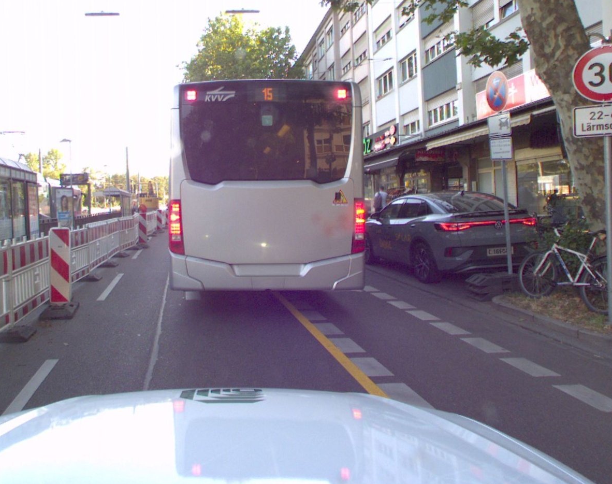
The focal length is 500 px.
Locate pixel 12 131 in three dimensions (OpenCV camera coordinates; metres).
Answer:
(-14.97, -5.45, 22.97)

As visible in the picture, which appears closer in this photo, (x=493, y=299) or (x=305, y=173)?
(x=305, y=173)

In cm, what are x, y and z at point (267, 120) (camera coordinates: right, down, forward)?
(-52, -151, 625)

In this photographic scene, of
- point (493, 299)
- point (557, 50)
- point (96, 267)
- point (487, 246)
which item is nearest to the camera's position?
point (557, 50)

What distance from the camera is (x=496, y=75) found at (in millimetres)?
7863

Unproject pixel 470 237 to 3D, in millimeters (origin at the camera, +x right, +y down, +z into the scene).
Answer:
(2570, -114, 8836)

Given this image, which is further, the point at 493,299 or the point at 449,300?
the point at 449,300

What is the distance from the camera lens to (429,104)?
2346 cm

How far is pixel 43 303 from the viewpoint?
21.6ft

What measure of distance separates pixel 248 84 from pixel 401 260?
5658mm

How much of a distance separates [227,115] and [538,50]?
3863mm

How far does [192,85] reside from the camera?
242 inches

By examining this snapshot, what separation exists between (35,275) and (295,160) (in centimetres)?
379

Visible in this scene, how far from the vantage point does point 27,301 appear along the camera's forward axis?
5.97 meters

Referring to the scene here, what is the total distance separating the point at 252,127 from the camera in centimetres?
621

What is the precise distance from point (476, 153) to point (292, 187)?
15.5 meters

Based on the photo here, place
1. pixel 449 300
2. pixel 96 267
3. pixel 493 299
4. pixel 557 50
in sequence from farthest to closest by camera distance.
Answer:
pixel 96 267 → pixel 449 300 → pixel 493 299 → pixel 557 50

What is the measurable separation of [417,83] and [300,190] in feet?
67.6

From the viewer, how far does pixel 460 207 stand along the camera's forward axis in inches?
359

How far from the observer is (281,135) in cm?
628

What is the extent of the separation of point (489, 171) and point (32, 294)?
17.4m

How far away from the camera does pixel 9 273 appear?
517 centimetres

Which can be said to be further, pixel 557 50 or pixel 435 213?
pixel 435 213
